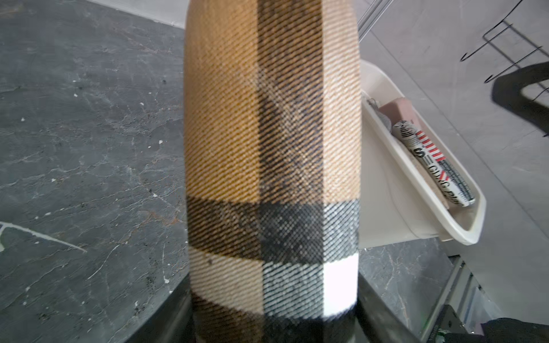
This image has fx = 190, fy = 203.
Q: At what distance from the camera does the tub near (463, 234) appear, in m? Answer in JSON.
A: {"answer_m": 0.217}
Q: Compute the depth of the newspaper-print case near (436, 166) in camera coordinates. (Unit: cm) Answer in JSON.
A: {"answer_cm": 29.2}
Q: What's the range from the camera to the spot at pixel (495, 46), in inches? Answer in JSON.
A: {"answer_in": 17.9}
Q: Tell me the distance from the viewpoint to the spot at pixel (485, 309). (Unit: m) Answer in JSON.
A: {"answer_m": 0.480}
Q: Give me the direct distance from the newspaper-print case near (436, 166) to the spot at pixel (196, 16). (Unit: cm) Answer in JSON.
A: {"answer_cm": 36.2}
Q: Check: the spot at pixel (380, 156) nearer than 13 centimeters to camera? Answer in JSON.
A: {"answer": false}
